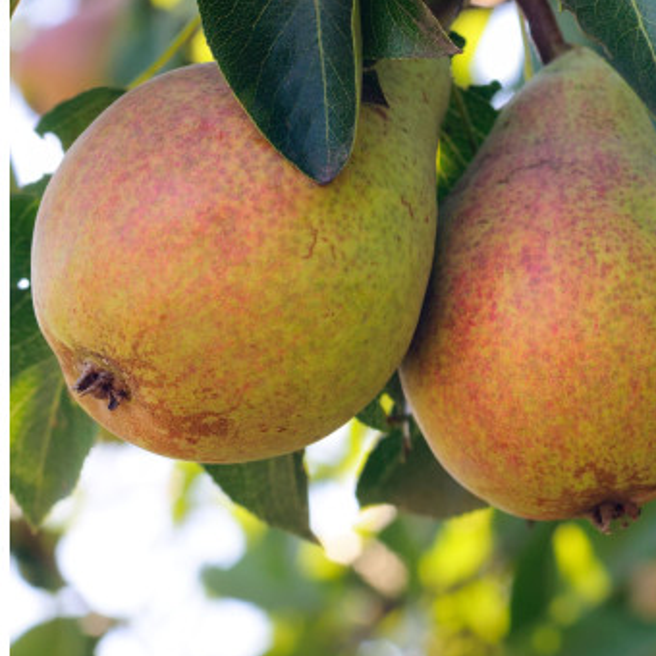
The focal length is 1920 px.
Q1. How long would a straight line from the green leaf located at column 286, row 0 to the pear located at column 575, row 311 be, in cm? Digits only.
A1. 8.6

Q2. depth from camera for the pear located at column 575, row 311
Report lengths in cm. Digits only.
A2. 39.3

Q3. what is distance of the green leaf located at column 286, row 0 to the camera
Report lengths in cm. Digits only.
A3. 38.4

